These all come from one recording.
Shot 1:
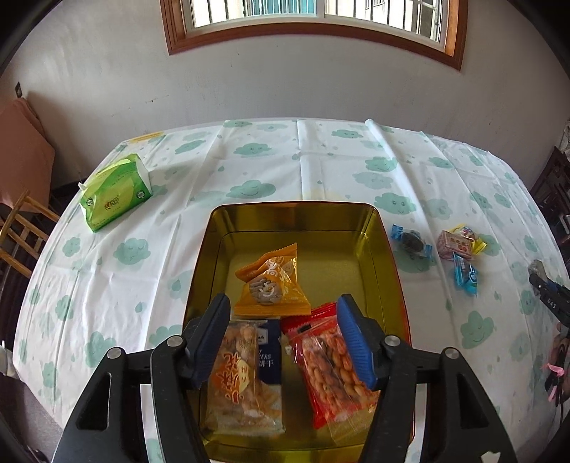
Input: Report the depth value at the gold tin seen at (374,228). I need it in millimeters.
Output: 222 mm
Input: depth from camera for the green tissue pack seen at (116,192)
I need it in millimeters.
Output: 275 mm
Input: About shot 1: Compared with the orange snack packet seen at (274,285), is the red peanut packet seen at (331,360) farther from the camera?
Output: no
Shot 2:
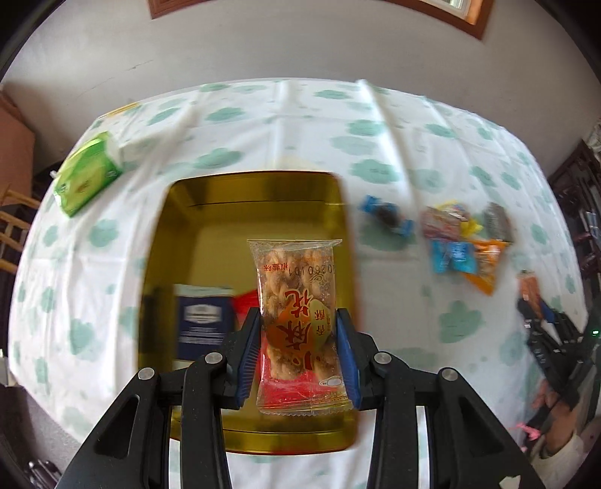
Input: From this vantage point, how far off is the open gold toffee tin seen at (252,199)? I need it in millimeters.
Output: 248 mm
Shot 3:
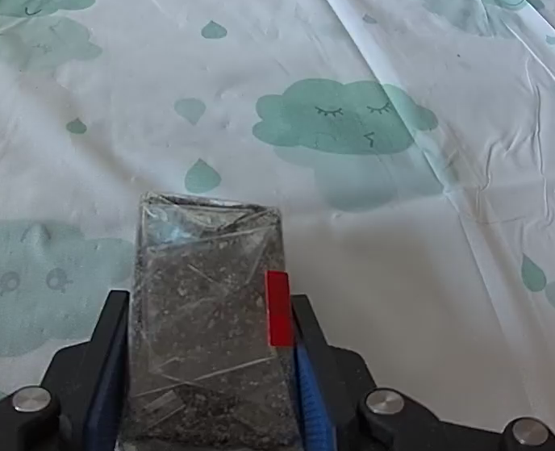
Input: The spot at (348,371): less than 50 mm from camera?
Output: no
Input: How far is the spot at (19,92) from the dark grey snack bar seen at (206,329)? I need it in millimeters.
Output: 133 mm
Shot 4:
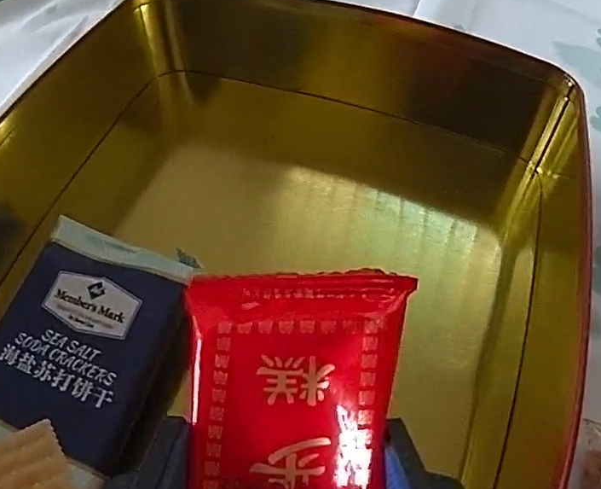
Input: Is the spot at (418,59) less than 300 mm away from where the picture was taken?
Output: yes
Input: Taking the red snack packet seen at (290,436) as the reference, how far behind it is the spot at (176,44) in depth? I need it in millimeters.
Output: 103 mm
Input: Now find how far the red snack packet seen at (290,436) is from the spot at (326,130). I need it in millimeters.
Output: 136 mm
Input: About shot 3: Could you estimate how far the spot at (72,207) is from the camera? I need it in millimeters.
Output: 145 mm
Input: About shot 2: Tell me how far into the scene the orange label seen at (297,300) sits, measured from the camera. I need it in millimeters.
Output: 119 mm
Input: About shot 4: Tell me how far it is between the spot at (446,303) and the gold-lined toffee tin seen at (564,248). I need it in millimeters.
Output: 45 mm
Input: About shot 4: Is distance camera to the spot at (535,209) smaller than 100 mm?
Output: no
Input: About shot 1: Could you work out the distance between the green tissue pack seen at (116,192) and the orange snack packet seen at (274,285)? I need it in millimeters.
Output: 301 mm
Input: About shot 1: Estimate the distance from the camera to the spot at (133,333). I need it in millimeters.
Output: 192 mm
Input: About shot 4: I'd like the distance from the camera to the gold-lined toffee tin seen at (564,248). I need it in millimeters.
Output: 140 mm
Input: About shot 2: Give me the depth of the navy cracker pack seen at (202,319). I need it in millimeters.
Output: 185 mm
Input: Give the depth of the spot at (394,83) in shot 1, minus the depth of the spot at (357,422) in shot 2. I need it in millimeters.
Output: 675 mm
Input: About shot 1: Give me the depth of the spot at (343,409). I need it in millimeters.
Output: 127 mm
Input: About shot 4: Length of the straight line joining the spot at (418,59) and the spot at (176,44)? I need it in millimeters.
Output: 103 mm
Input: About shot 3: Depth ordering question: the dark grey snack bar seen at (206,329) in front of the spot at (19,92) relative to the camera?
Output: yes
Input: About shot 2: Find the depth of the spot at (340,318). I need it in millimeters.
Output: 111 mm
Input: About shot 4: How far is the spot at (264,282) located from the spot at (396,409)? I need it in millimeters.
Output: 56 mm
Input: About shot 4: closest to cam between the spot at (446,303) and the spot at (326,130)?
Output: the spot at (446,303)
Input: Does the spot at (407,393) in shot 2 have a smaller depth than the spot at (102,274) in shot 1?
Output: yes
